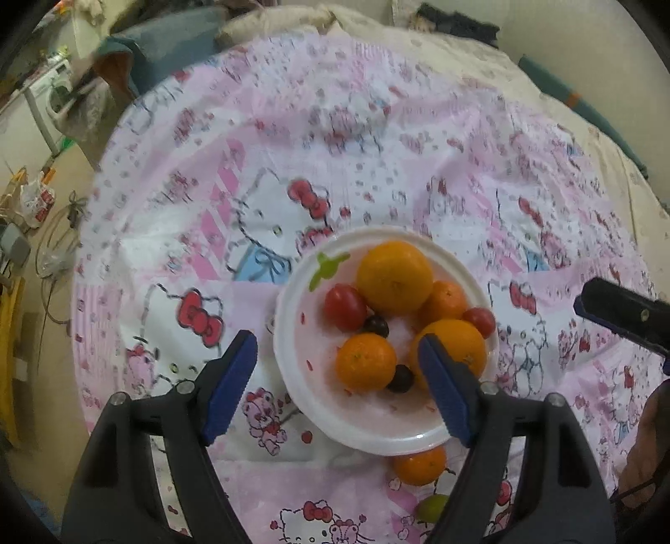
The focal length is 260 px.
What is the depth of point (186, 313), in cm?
17.6
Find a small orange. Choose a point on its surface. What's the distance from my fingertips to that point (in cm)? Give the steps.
Where the fingertips would meet: at (336, 335), depth ~ 13.1 cm
Small orange: at (367, 362), depth ~ 17.1 cm
Ahead = object depth - fingertip depth = 17.1 - 13.1 = 4.0 cm
Right of the fingertips ~ 2.1 cm
Down from the fingertips ~ 3.1 cm
Straight-line distance = sqrt(ahead**2 + right**2 + down**2) = sqrt(4.0**2 + 2.1**2 + 3.1**2) = 5.5 cm
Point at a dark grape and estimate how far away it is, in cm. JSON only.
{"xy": [401, 379], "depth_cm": 18.3}
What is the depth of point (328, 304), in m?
0.203
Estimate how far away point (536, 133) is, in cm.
44.1
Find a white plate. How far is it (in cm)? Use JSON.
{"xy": [293, 377], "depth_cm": 16.6}
